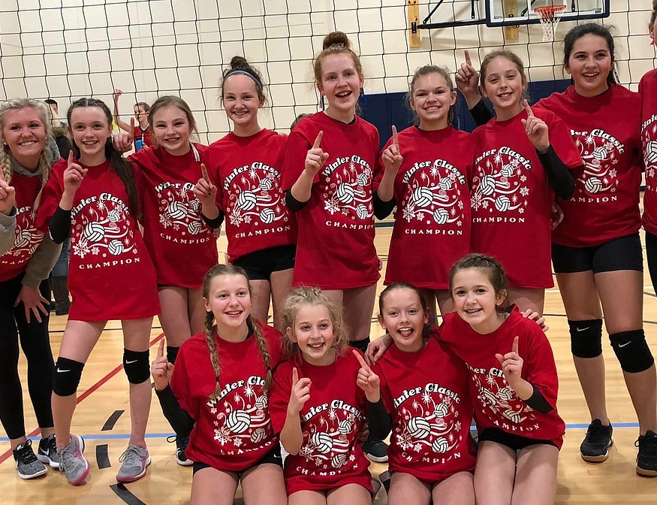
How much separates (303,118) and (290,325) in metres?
0.93

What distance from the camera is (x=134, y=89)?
12.0 m

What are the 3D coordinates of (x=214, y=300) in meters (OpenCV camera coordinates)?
(-0.41, 0.17, 2.62)

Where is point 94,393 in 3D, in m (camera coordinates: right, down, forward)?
(-1.39, 0.83, 4.37)

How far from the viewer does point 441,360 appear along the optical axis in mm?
2613

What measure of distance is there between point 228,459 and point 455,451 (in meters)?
0.82

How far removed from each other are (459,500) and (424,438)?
0.79ft

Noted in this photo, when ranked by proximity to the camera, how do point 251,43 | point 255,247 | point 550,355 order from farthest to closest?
point 251,43, point 255,247, point 550,355

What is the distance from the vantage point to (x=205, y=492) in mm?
2581

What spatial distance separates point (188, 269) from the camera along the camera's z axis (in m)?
3.17

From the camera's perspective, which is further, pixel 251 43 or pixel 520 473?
pixel 251 43

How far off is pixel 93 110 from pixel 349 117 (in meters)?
1.05

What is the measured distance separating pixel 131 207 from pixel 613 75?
6.64 feet

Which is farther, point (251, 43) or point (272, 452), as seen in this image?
point (251, 43)

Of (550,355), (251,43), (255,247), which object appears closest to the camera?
(550,355)

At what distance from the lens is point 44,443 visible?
134 inches

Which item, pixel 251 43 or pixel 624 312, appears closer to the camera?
pixel 624 312

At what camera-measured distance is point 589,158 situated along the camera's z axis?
2.79 m

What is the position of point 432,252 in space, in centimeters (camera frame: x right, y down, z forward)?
(40, 0, 281)

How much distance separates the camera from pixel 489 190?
9.17 ft

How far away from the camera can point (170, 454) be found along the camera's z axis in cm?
344

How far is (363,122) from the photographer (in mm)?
2965

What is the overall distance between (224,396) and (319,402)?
0.36 m
